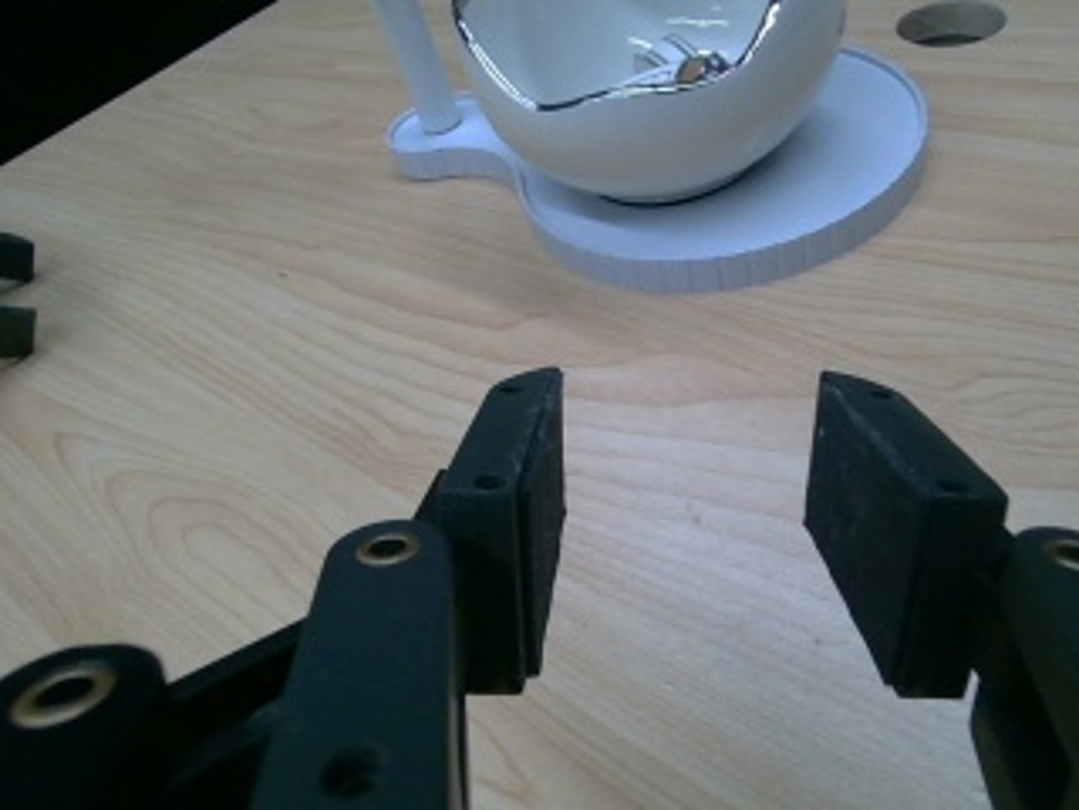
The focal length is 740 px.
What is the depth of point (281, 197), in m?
0.379
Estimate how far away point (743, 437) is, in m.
0.218
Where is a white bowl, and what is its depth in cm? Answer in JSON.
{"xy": [659, 102], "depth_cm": 22.2}
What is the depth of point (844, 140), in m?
0.284
